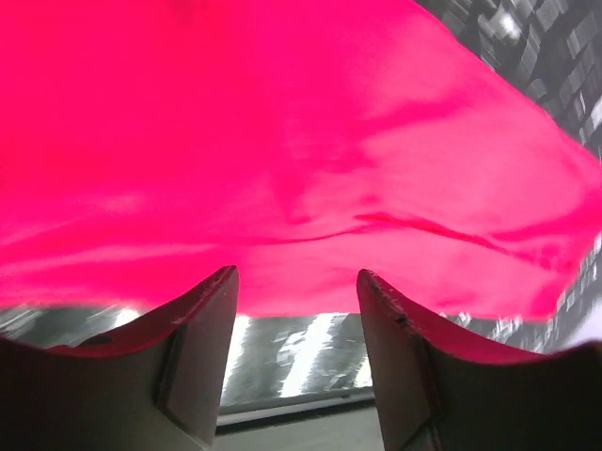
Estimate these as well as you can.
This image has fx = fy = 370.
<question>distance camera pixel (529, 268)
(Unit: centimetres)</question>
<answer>~43.0 centimetres</answer>
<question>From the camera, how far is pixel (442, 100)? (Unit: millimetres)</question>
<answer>~246 millimetres</answer>
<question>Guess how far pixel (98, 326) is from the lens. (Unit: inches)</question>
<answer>~8.9 inches</answer>
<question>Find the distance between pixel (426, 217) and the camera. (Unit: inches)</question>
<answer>~11.7 inches</answer>
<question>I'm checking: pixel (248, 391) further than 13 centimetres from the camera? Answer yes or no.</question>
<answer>yes</answer>
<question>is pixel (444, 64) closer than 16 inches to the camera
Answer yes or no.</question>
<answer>yes</answer>
